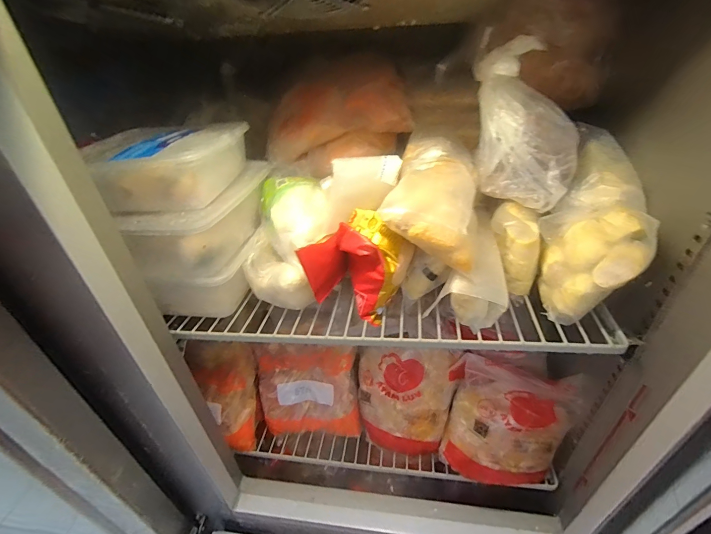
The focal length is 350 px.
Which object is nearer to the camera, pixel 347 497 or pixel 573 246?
pixel 573 246

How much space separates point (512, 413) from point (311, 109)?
492mm

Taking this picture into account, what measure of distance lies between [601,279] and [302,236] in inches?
11.67

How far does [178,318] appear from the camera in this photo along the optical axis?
43.7 cm

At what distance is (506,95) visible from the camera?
0.355m

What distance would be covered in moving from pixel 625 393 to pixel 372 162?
1.196 feet

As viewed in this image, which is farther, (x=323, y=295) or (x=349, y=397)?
(x=349, y=397)

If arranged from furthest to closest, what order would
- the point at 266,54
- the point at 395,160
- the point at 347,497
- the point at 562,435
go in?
1. the point at 266,54
2. the point at 347,497
3. the point at 562,435
4. the point at 395,160

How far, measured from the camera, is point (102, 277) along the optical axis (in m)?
0.305

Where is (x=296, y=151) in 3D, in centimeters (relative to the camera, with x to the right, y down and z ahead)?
(-8.3, -16.3, 49.7)

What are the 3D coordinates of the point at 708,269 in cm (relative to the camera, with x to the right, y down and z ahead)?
(28.1, 0.2, 28.1)

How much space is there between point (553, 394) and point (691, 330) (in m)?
0.198

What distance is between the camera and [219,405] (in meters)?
0.535

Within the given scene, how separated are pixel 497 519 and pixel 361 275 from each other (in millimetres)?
445

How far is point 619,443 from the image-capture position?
38.2 cm

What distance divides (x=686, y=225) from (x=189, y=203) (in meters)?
0.460

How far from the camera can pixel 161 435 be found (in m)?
0.446

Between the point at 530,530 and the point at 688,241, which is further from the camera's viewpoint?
the point at 530,530

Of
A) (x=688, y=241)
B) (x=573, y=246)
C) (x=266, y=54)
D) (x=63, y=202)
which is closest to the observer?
(x=63, y=202)

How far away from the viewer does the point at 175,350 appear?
413mm

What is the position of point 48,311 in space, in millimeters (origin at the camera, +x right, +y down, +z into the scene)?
(-285, 41, 326)

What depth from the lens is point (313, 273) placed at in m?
0.369

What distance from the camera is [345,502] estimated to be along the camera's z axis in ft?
1.824
